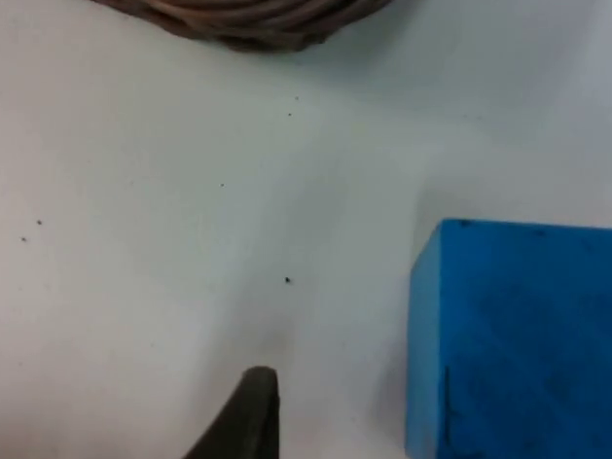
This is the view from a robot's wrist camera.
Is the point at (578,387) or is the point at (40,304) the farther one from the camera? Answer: the point at (40,304)
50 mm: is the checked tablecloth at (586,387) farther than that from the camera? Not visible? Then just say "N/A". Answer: N/A
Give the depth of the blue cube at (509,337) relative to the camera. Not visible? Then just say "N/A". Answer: 111 mm
